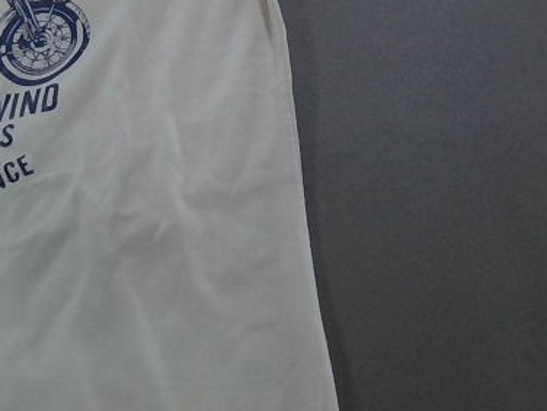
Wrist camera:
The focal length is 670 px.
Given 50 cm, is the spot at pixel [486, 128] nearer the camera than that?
yes
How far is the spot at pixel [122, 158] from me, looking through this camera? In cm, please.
30
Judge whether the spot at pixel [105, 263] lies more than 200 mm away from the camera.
yes
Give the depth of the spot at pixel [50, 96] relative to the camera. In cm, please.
31
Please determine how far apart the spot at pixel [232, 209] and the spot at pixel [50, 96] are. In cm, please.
11
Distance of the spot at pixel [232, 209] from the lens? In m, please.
0.29
